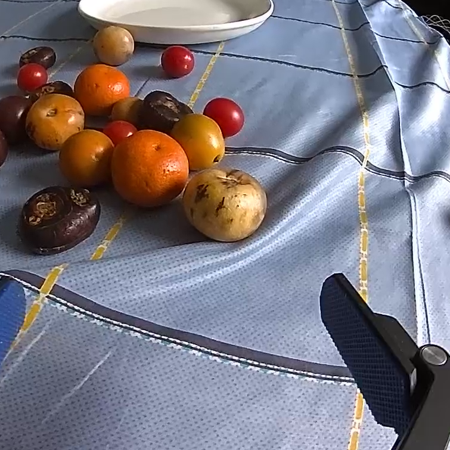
Input: With the gripper opened to 2 centimetres, will the dark brown fruit located at x=57, y=216 fit between the fingers?
Output: no
Input: Checking: how far is the tan round fruit located at x=226, y=202 from my camera right now? [centimeters]
Output: About 18.5 centimetres from the camera.
